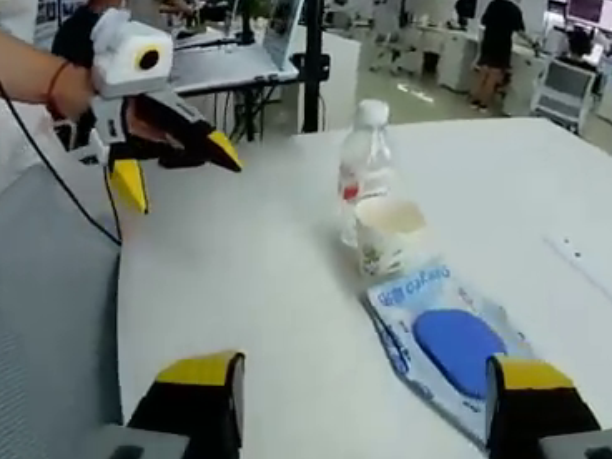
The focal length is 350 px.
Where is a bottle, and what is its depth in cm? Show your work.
Location: (368, 175)
Opposite edges: (340, 172), (394, 172)
Size in pixels = 394 - 340 = 54 px
True size ≈ 6.1 cm
Distance = focal length × true size / size in pixels = 350 × 6.1 / 54 = 39.5 cm
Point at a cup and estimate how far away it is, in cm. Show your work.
Location: (389, 225)
Opposite edges: (389, 197), (394, 273)
Size in pixels = √((394 - 389)² + (273 - 197)²) = 76 px
True size ≈ 8.3 cm
Distance = focal length × true size / size in pixels = 350 × 8.3 / 76 = 38.2 cm
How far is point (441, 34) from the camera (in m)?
4.233
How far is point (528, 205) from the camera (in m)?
0.568
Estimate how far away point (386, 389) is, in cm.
27.9
